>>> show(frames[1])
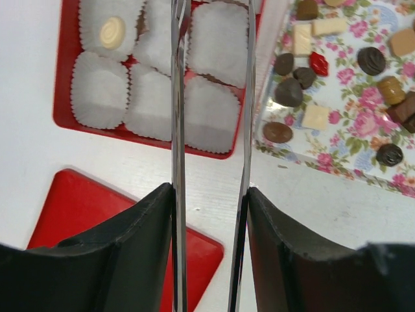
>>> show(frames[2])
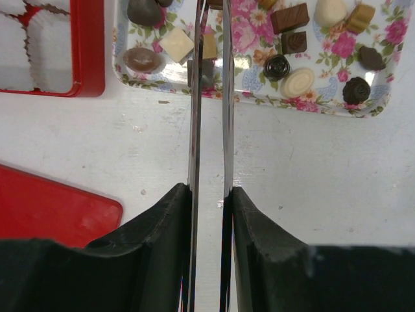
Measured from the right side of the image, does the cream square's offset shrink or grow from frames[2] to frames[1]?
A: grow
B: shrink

B

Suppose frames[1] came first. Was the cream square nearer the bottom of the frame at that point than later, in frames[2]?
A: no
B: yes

B

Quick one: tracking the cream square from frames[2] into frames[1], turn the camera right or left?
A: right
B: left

A

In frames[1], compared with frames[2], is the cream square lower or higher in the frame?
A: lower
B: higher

A

